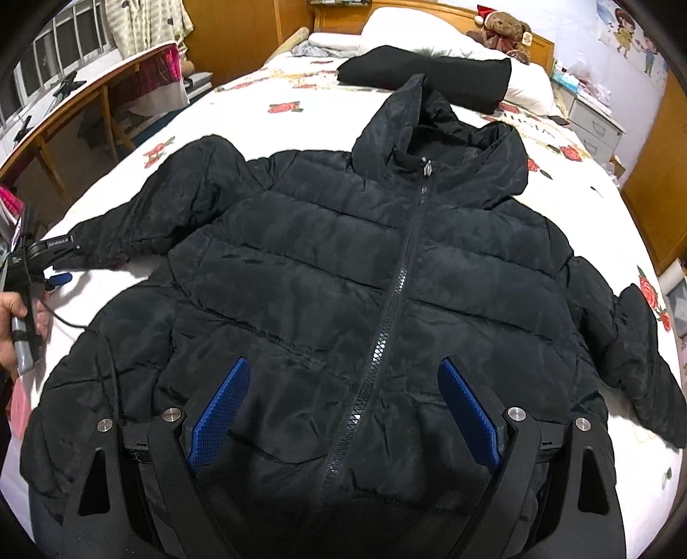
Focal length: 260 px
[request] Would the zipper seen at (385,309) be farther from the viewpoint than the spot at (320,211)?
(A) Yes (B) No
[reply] (B) No
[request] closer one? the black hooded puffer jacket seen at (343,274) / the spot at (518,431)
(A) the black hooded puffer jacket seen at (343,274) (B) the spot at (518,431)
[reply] (B) the spot at (518,431)
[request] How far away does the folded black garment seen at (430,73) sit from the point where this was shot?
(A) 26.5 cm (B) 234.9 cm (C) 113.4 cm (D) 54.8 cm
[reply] (D) 54.8 cm
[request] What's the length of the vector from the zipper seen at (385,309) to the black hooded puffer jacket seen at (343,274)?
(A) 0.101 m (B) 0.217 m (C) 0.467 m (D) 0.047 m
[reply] (D) 0.047 m
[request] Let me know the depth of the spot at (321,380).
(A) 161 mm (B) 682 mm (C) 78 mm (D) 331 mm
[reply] (A) 161 mm
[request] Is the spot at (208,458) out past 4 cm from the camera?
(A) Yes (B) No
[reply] (A) Yes
